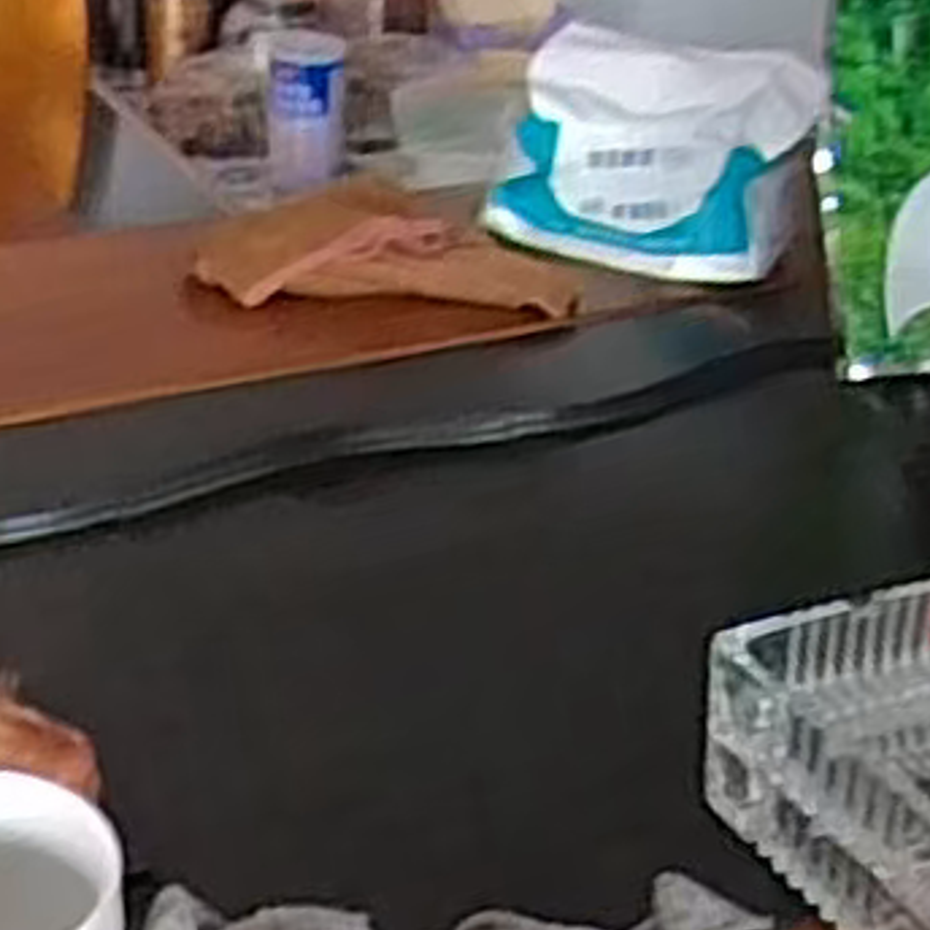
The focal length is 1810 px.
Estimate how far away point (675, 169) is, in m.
0.947
